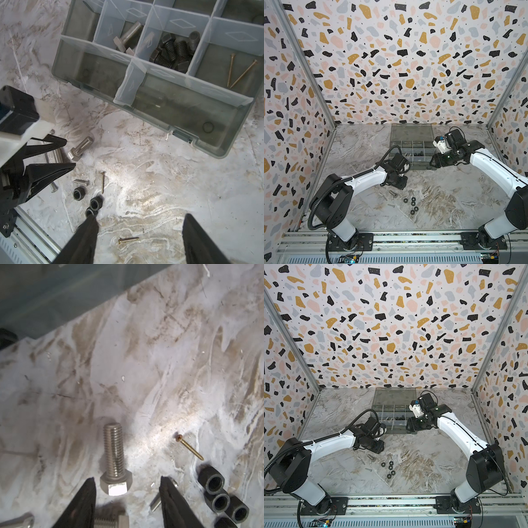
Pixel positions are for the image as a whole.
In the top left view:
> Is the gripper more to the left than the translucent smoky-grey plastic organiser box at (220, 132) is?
yes
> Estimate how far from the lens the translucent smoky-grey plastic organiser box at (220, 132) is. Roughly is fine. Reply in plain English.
The translucent smoky-grey plastic organiser box at (220, 132) lies at roughly 0.21 metres from the camera.
